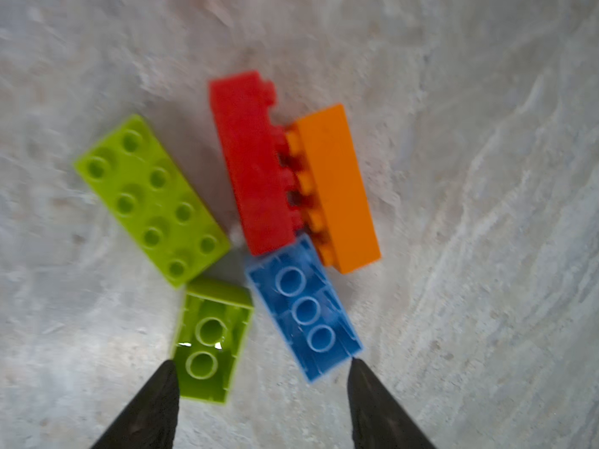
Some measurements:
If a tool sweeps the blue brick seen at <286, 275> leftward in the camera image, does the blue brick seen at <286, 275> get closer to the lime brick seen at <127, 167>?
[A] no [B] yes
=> B
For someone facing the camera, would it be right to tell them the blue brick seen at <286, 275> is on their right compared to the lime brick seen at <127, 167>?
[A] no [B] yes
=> A
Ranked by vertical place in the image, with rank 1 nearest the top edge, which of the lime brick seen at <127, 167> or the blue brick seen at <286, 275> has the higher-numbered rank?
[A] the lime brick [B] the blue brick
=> B
